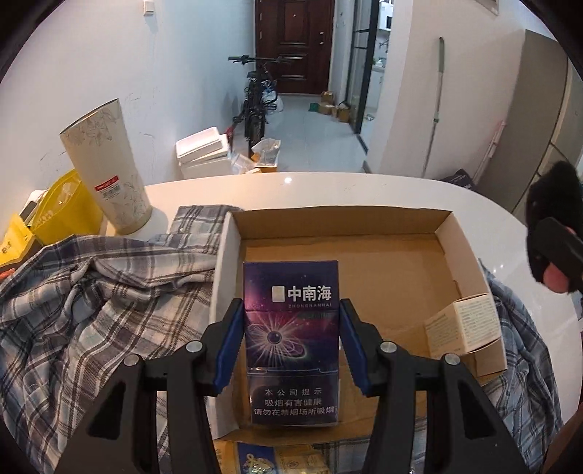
- hey which is further back, the point at (x=347, y=77) or the point at (x=230, y=341)
- The point at (x=347, y=77).
- Can you tell how far the point at (x=464, y=204) is from the camera? Use meters.
- About 0.310 meters.
- Which one is deeper in the image, the point at (x=430, y=364) or the point at (x=273, y=54)?
- I think the point at (x=273, y=54).
- Distance from the point at (x=357, y=302) to the point at (x=464, y=204)? Use meters.
- roughly 0.309 meters
- How far back from the point at (x=357, y=302) is the point at (x=285, y=121) along the optical axis? Use meters.
- About 2.124 meters.
- Kindly provide the distance between the point at (x=347, y=77) and the point at (x=230, y=341). Use meters.
- Straight line: 3.125 meters.
